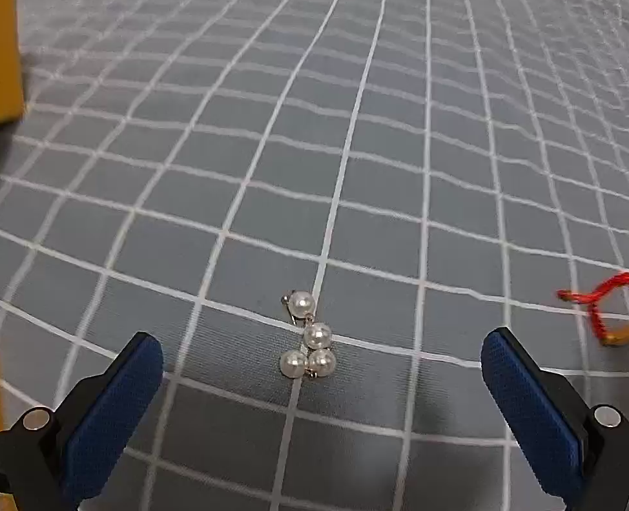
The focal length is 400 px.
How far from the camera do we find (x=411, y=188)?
0.725 ft

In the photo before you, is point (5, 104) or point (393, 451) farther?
point (5, 104)

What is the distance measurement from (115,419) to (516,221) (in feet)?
0.742

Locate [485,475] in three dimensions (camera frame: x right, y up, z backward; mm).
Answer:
(74, -97, -143)

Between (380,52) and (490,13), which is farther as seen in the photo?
(490,13)

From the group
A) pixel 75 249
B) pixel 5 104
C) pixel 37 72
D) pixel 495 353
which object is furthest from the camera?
pixel 37 72

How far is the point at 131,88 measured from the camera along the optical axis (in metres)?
0.250

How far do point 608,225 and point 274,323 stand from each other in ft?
0.792

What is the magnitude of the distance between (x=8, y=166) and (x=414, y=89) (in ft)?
0.973

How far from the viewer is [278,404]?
0.154 m

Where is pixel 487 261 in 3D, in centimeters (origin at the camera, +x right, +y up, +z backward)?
(9.4, -0.4, -20.1)

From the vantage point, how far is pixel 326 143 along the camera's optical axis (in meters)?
0.233

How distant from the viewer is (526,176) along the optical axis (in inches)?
9.52

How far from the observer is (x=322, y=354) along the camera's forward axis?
0.161 metres

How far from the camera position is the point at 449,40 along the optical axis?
32.7cm

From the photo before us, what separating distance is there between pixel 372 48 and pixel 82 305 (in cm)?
28.8

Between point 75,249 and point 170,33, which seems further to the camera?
point 170,33

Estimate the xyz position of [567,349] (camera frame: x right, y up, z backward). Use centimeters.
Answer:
(13.3, -5.2, -17.6)

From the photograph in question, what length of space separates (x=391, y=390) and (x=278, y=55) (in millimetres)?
253

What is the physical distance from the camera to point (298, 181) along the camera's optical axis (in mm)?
215

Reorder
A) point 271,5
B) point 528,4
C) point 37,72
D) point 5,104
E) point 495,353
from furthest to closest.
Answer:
point 528,4
point 271,5
point 37,72
point 5,104
point 495,353

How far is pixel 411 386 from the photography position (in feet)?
0.535

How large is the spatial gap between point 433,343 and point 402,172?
10.3 centimetres
